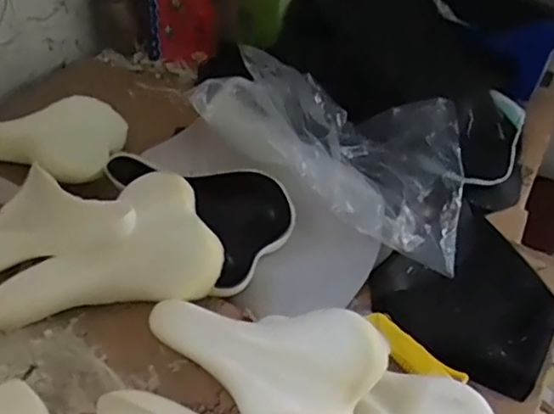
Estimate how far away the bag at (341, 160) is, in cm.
83.0
